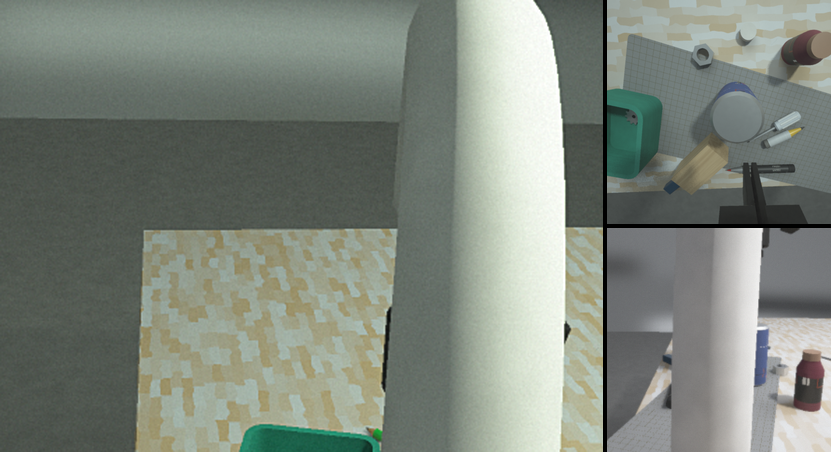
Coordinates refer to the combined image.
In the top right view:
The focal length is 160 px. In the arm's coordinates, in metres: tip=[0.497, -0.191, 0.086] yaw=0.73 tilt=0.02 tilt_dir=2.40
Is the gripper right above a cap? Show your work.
Cap: at (748, 31)
Going straight down, the gripper lands at: (741, 124)
Error right in the image ≈ 0.016 m
Error up in the image ≈ 0.120 m
Image right, in the arm's axes = (cos(yaw), sin(yaw)) = (cos(0.73), sin(0.73)) = (0.745, 0.667)
Image up, in the arm's axes = (-sin(yaw), cos(yaw)) = (-0.667, 0.745)
Move = error right × image right + error up × image up = 0.016 × (0.745, 0.667) + 0.120 × (-0.667, 0.745) = (-0.068, 0.100) m
Goal = tip + move = (0.497, -0.191) + (-0.068, 0.100) = (0.429, -0.091) m
Distance to move = √((-0.068)² + 0.100²) = 0.121 m
Lined up (within 0.02 m)? 0.121 ≥ 0.02, so no
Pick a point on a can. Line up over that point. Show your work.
Can: at (737, 114)
Going straight down, the gripper lands at: (741, 124)
Error right in the image ≈ -0.005 m
Error up in the image ≈ 0.012 m
Image right, in the arm's axes = (cos(yaw), sin(yaw)) = (cos(0.73), sin(0.73)) = (0.745, 0.667)
Image up, in the arm's axes = (-sin(yaw), cos(yaw)) = (-0.667, 0.745)
Move = error right × image right + error up × image up = -0.005 × (0.745, 0.667) + 0.012 × (-0.667, 0.745) = (-0.012, 0.006) m
Goal = tip + move = (0.497, -0.191) + (-0.012, 0.006) = (0.485, -0.185) m
Distance to move = √((-0.012)² + 0.006²) = 0.013 m
Lined up already (within 0.02 m)? 0.013 < 0.02, so yes
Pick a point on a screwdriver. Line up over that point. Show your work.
Screwdriver: at (782, 123)
Going straight down, the gripper lands at: (741, 124)
Error right in the image ≈ 0.084 m
Error up in the image ≈ -0.037 m
Image right, in the arm's axes = (cos(yaw), sin(yaw)) = (cos(0.73), sin(0.73)) = (0.745, 0.667)
Image up, in the arm's axes = (-sin(yaw), cos(yaw)) = (-0.667, 0.745)
Move = error right × image right + error up × image up = 0.084 × (0.745, 0.667) + (-0.037) × (-0.667, 0.745) = (0.087, 0.028) m
Goal = tip + move = (0.497, -0.191) + (0.087, 0.028) = (0.584, -0.163) m
Distance to move = √(0.087² + 0.028²) = 0.091 m
Lined up already (within 0.02 m)? 0.091 ≥ 0.02, so no
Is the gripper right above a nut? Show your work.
Nut: at (697, 52)
Going straight down, the gripper lands at: (741, 124)
Error right in the image ≈ -0.069 m
Error up in the image ≈ 0.088 m
Image right, in the arm's axes = (cos(yaw), sin(yaw)) = (cos(0.73), sin(0.73)) = (0.745, 0.667)
Image up, in the arm's axes = (-sin(yaw), cos(yaw)) = (-0.667, 0.745)
Move = error right × image right + error up × image up = -0.069 × (0.745, 0.667) + 0.088 × (-0.667, 0.745) = (-0.110, 0.020) m
Goal = tip + move = (0.497, -0.191) + (-0.110, 0.020) = (0.387, -0.171) m
Distance to move = √((-0.110)² + 0.020²) = 0.112 m
Lined up (within 0.02 m)? 0.112 ≥ 0.02, so no
